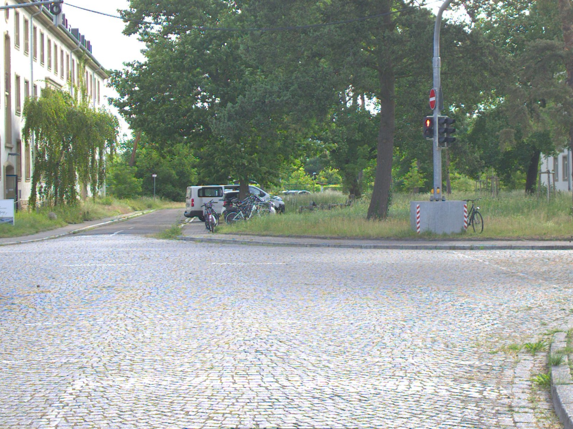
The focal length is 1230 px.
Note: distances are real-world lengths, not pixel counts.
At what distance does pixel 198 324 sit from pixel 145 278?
24.1 ft

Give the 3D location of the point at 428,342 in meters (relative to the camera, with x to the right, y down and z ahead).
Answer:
(1.42, 1.28, 12.32)

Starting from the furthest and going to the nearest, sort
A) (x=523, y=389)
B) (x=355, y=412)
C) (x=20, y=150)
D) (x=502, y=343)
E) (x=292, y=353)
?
(x=20, y=150) → (x=502, y=343) → (x=292, y=353) → (x=523, y=389) → (x=355, y=412)

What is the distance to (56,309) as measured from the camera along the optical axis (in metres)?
15.6

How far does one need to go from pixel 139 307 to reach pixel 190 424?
7.62 meters

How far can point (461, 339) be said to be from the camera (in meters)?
12.6

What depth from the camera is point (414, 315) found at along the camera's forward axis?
14859 millimetres

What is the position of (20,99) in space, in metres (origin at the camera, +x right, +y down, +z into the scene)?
(-13.67, -5.86, 62.87)

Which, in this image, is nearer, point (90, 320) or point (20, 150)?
point (90, 320)

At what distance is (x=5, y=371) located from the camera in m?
10.3

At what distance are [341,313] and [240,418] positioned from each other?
22.3ft

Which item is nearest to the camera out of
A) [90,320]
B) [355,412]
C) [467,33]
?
[355,412]

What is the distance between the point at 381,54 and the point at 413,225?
594 centimetres

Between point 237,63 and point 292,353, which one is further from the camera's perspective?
point 237,63

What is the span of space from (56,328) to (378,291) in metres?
6.00

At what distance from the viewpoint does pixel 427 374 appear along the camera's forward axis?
10196 mm

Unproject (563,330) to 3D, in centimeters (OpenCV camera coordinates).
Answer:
(307, 128, 1361)

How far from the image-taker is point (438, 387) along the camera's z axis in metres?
9.66

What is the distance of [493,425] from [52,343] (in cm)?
527

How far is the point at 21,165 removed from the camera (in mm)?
62860

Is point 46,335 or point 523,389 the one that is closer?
point 523,389

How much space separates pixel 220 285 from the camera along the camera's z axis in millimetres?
18998

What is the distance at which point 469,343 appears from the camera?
12.3 metres
